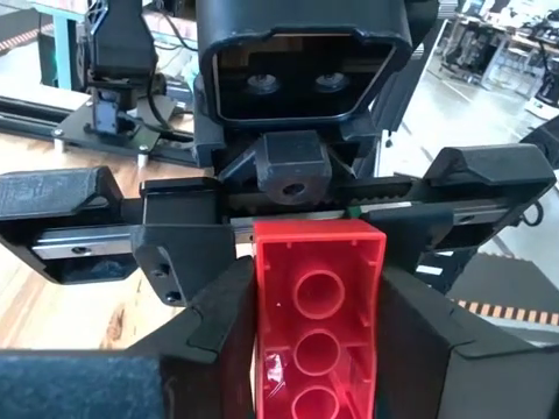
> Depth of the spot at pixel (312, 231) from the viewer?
Around 3.7 in
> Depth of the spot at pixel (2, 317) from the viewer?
Around 11.4 in
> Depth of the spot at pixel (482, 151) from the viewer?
Around 4.8 in
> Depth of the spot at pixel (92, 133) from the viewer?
Around 20.0 in
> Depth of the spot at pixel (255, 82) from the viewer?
Around 4.2 in
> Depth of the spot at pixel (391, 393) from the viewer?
Around 3.3 in
